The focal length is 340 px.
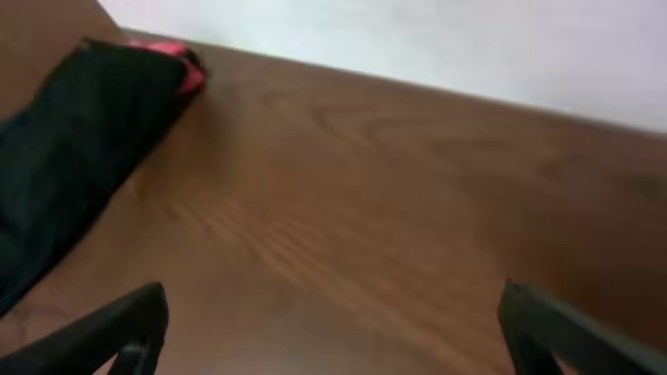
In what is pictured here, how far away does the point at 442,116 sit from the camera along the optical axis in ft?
1.58

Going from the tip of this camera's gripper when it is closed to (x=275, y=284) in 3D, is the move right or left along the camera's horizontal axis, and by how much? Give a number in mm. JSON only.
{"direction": "left", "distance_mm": 66}

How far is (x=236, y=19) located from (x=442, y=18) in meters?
0.39

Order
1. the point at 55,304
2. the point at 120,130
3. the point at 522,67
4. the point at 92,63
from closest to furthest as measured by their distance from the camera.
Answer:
1. the point at 522,67
2. the point at 55,304
3. the point at 120,130
4. the point at 92,63

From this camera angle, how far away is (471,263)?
367 millimetres

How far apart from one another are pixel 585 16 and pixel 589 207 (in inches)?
7.88

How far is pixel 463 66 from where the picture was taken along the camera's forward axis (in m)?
0.46

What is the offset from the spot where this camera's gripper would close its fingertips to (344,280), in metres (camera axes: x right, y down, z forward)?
(0.016, 0.075, 0.296)

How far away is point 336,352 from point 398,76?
40.3 cm

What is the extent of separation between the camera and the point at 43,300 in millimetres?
477

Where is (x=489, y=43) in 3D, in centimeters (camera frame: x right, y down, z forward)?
(19.5, -17.5, 41.1)

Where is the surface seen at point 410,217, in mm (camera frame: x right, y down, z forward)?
(97, 38, 414)

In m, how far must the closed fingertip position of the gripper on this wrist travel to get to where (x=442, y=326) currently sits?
0.29

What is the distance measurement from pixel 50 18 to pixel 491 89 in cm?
96.9

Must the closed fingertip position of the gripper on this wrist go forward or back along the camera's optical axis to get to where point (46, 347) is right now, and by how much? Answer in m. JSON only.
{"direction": "back", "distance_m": 0.032}

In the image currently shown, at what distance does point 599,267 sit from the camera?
33.6 cm

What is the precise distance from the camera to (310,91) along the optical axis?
1.898 ft

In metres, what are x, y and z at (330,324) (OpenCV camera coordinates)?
(0.001, 0.151, 0.369)

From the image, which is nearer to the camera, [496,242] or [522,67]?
[496,242]

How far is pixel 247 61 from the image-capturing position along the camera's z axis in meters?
0.67

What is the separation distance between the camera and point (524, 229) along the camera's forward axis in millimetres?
373

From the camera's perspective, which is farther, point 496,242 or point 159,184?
point 159,184

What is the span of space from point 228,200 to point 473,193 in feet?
1.09

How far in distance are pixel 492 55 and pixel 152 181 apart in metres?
0.54

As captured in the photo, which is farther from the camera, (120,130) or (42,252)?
(120,130)

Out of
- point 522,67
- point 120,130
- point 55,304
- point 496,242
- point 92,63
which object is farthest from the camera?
point 92,63

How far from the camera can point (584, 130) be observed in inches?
16.50
